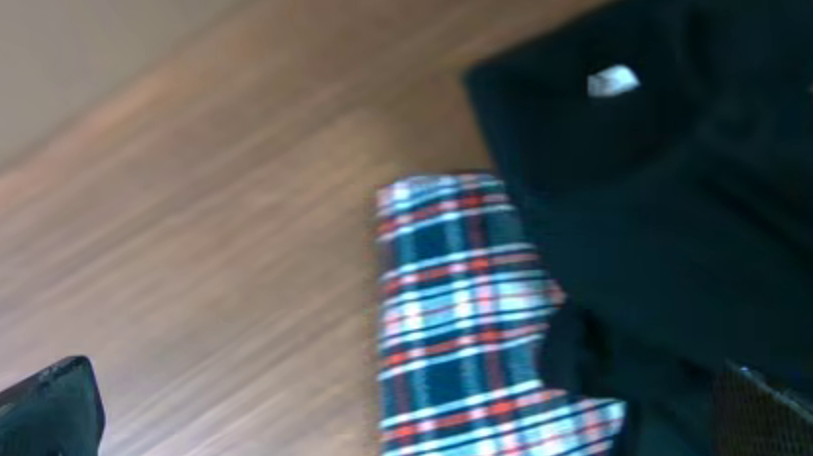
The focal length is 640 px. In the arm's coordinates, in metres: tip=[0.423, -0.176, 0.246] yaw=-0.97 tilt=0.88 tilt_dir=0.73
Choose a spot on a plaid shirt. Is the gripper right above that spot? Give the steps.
Plaid shirt: pixel (492, 443)
Spot straight below the gripper: (496, 437)
Gap right in the picture: about -0.002 m
Gap up in the picture: about -0.002 m
Picture right, in the arm's axes = (cos(yaw), sin(yaw)) = (cos(-0.97), sin(-0.97)) = (0.565, -0.825)
Picture up, in the arm's axes = (-sin(yaw), cos(yaw)) = (0.825, 0.565)
Move = gap right * picture right + gap up * picture up = -0.002 * (0.565, -0.825) + (-0.002) * (0.825, 0.565) = (-0.003, 0.001) m
Target = tip + move = (0.423, -0.176) + (-0.003, 0.001) = (0.420, -0.175) m
Distance to move = sqrt((-0.003)^2 + 0.001^2) = 0.003 m
Lined up (within 0.02 m)? 0.003 < 0.02, so yes
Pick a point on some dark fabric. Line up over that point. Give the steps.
Dark fabric: pixel (759, 241)
Spot straight below the gripper: (496, 437)
Gap right in the picture: about 0.121 m
Gap up in the picture: about 0.078 m
Picture right, in the arm's axes = (cos(yaw), sin(yaw)) = (cos(-0.97), sin(-0.97)) = (0.565, -0.825)
Picture up, in the arm's axes = (-sin(yaw), cos(yaw)) = (0.825, 0.565)
Move = gap right * picture right + gap up * picture up = 0.121 * (0.565, -0.825) + 0.078 * (0.825, 0.565) = (0.133, -0.056) m
Target = tip + move = (0.423, -0.176) + (0.133, -0.056) = (0.556, -0.232) m
Distance to move = sqrt(0.133^2 + (-0.056)^2) = 0.144 m
Lined up already (within 0.02 m)? 0.144 >= 0.02, so no
